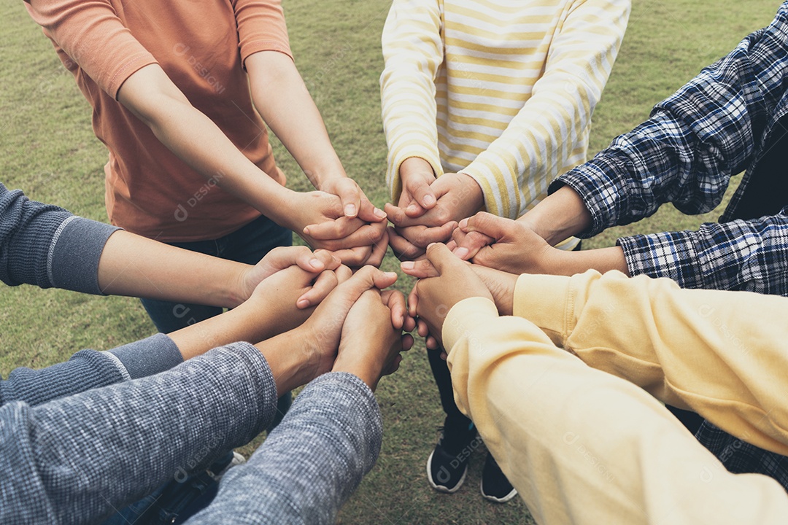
The estimated depth of the black sneaker at (452, 456) from the camera is 161.9 cm.
The camera sees the point at (176, 125) at a depth of 117.4 cm.
The estimated depth of the point at (546, 111) from the camera is 121.3 cm.
In the real scene, the point at (195, 418) and the black sneaker at (452, 456) are separated by 88.6 cm, point to point.
The estimated distance from the point at (546, 111) to the point at (692, 96) is 23.8 cm.
Between the point at (195, 418) and the point at (692, 96), the one that lies farther from the camera is the point at (692, 96).
